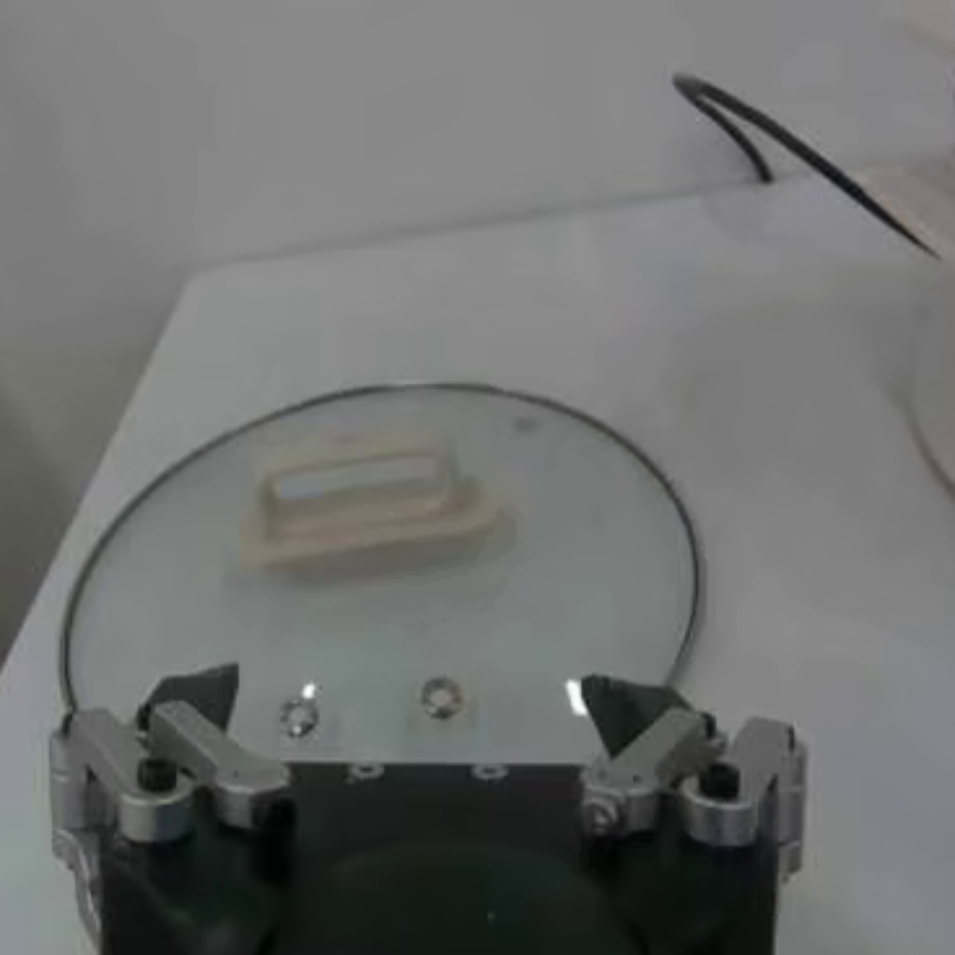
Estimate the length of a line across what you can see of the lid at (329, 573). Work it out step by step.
Real span: about 28.1 cm
Edge pixels: (84, 573), (699, 573)
Apparent span = 699 - 84 = 615 px
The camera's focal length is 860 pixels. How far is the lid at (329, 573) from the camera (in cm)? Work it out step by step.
Distance from the camera = focal length * real span / apparent span = 860 * 28.1 / 615 = 39.3 cm
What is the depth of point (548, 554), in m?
0.373
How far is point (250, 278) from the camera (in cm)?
66.3
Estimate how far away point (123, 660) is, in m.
0.365
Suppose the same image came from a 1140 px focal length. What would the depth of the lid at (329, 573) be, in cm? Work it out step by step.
Distance from the camera = focal length * real span / apparent span = 1140 * 28.1 / 615 = 52.1 cm
